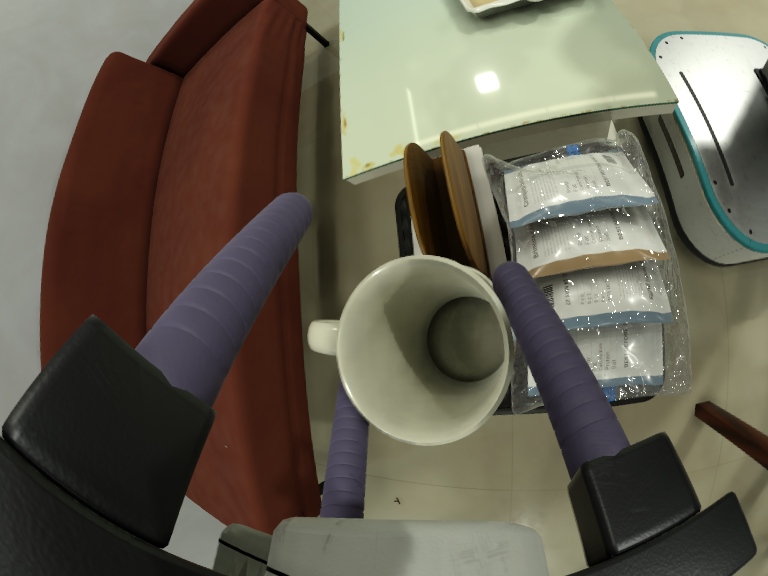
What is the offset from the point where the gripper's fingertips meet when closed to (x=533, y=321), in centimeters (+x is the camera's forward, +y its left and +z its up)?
(-4.8, -4.6, -0.9)

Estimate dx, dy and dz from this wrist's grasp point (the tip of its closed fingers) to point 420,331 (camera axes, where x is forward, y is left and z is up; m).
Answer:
(0.064, -0.022, -0.027)

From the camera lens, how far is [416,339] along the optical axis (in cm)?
20.1

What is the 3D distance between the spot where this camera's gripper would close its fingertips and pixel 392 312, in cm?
3.1

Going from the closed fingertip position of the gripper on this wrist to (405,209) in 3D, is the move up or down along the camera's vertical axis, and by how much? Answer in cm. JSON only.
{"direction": "up", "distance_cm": 9.5}

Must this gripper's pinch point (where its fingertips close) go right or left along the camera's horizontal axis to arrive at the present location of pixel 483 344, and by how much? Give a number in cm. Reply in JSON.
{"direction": "right", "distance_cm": 6.2}

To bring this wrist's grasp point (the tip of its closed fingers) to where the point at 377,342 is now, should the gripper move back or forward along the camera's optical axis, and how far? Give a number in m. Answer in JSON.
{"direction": "forward", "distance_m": 0.024}

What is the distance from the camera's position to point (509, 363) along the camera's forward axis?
0.11 metres

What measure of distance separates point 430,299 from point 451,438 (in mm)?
94

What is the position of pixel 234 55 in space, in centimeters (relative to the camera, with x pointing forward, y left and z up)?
(72.9, 46.7, 72.7)

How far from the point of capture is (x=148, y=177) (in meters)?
0.89

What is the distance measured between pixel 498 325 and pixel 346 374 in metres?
0.10

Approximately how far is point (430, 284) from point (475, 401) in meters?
0.06

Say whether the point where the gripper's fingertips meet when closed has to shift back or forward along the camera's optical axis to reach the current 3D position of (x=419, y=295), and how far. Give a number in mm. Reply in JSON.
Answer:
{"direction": "forward", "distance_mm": 35}

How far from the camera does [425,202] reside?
28.7 centimetres

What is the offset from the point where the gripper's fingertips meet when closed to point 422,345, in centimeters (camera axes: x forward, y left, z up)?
(6.6, -2.4, -3.6)

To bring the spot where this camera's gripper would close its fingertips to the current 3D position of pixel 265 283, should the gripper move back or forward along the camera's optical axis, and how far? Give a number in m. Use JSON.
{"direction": "back", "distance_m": 0.071}

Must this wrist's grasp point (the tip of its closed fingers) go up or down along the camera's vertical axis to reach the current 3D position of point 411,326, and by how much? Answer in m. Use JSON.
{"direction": "down", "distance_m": 0.022}

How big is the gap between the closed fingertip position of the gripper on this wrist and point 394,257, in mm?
765

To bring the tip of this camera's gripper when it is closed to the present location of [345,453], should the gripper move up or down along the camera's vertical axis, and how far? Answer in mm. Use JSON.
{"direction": "down", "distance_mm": 66}
